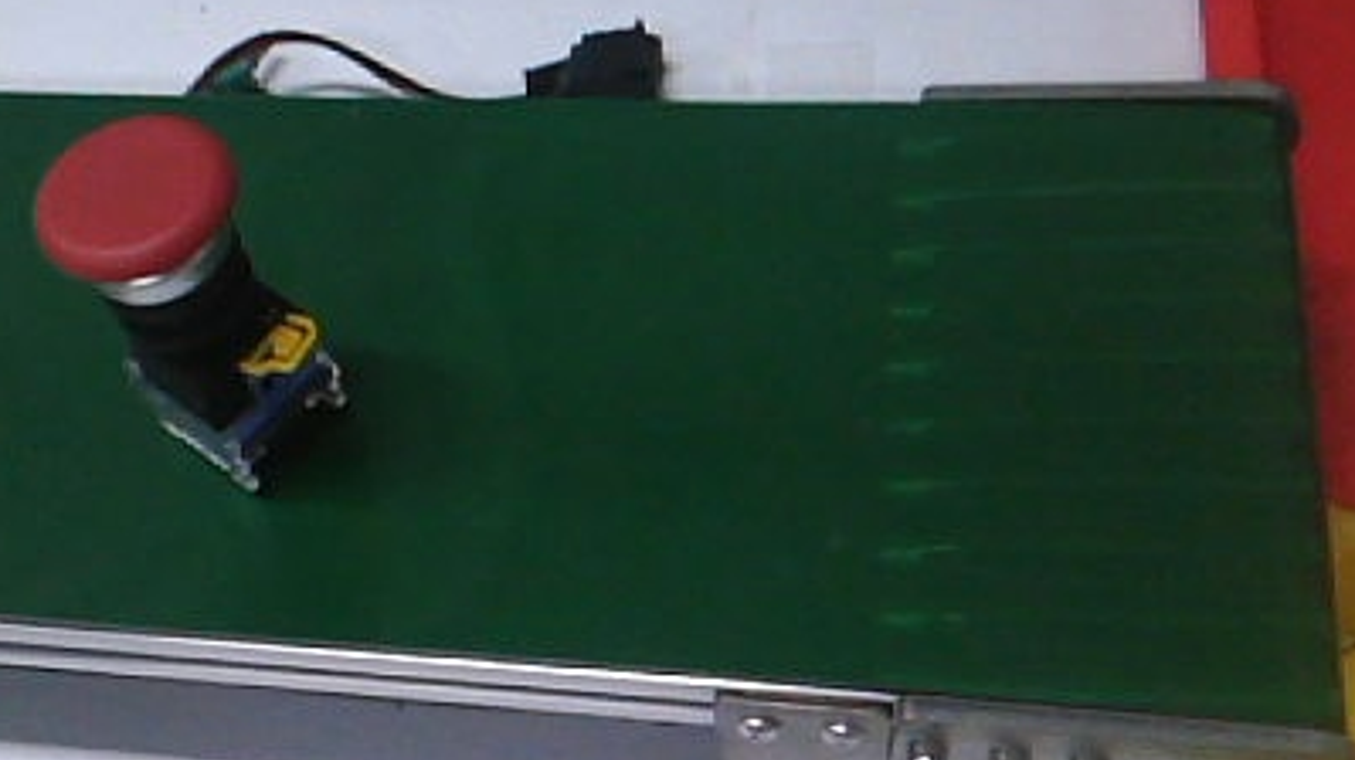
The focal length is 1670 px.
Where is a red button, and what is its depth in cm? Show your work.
Location: (144, 188)
Opposite edges: (39, 230), (236, 165)
Size in pixels = √((236 - 39)² + (230 - 165)²) = 207 px
Physical size ≈ 3.7 cm
Distance = focal length · physical size / size in pixels = 1670 · 3.7 / 207 = 29.9 cm
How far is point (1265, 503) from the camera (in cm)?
31.7
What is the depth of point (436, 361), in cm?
36.5
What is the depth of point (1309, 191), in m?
0.43
